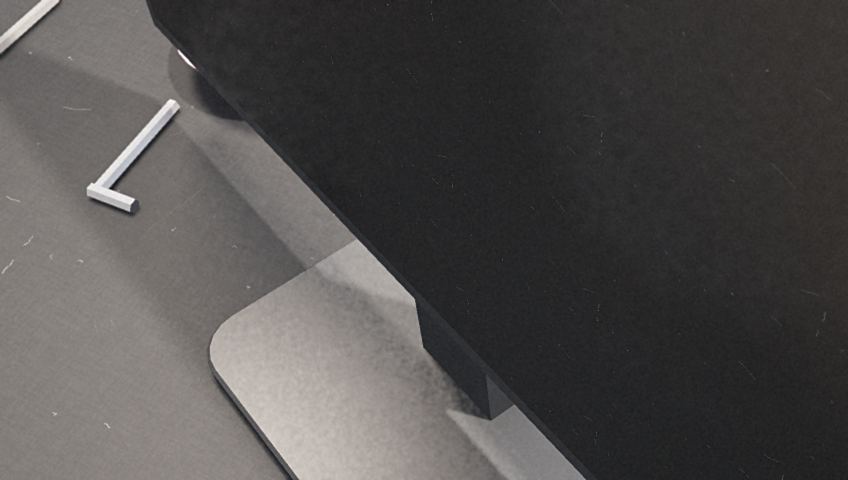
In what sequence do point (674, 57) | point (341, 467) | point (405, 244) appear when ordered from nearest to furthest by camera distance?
point (674, 57), point (405, 244), point (341, 467)

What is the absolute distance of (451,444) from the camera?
0.574m

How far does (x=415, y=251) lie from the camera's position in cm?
50.8

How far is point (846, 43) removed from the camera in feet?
0.750

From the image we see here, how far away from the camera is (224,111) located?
2.458 ft

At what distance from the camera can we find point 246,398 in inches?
23.71

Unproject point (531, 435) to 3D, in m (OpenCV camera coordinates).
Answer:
(0.050, 0.092, 0.573)

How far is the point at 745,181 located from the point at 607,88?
0.047 m

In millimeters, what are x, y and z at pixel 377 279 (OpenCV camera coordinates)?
(-24, 21, 641)

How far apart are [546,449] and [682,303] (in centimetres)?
24.5

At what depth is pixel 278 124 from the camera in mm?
580

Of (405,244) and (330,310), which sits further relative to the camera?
(330,310)

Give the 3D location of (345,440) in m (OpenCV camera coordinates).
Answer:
(-0.037, 0.095, 0.581)

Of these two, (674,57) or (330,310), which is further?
(330,310)

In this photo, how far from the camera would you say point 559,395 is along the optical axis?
45.5 centimetres

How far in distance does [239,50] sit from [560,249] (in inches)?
9.55

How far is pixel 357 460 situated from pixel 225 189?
20.6 cm

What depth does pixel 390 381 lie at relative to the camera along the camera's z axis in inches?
23.63

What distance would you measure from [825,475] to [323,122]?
0.894 ft

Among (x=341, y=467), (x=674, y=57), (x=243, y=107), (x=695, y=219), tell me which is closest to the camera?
(x=674, y=57)

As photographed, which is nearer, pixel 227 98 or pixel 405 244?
pixel 405 244

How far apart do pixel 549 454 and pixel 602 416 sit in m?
0.141

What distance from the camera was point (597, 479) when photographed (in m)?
0.469
